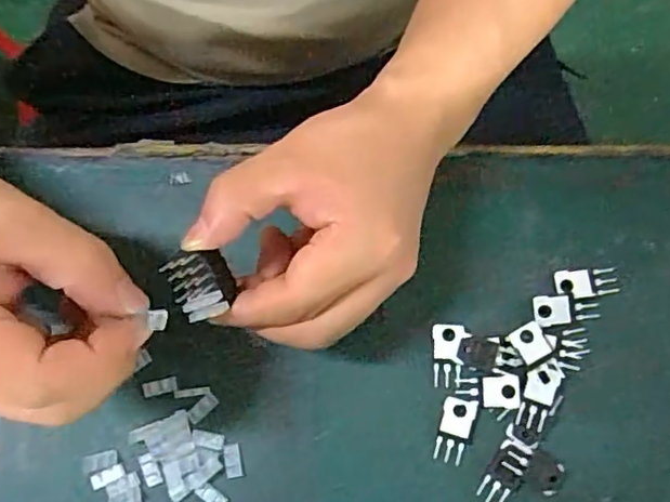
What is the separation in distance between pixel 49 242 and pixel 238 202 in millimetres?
73

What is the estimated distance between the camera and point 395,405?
31.1cm

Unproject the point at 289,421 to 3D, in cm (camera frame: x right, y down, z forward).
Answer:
(-2.2, 8.5, 31.4)

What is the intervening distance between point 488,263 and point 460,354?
0.160 ft

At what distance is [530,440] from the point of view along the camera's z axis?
0.297m

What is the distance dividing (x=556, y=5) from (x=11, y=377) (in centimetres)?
29.0

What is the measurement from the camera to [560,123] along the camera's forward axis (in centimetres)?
48.1

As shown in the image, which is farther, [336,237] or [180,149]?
[180,149]

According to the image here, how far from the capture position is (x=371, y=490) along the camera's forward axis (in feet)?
0.999

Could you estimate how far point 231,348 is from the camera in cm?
31.9

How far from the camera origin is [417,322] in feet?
1.035

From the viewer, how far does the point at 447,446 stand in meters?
0.303

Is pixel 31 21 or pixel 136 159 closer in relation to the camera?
pixel 136 159

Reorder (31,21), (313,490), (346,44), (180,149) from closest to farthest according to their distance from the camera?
(313,490)
(180,149)
(346,44)
(31,21)

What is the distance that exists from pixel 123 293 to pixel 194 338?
8.0 cm

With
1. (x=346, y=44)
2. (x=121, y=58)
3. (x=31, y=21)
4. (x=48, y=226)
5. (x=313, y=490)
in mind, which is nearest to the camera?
(x=48, y=226)

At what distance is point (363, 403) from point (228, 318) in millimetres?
87

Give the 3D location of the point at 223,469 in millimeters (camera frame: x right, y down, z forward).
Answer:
(-54, 106, 308)

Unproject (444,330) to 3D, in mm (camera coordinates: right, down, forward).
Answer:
(55, 40, 312)

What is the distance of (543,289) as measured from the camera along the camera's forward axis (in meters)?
0.312

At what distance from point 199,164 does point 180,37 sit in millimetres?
113

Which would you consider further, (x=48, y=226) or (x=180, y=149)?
(x=180, y=149)

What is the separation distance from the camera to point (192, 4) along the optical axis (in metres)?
0.362
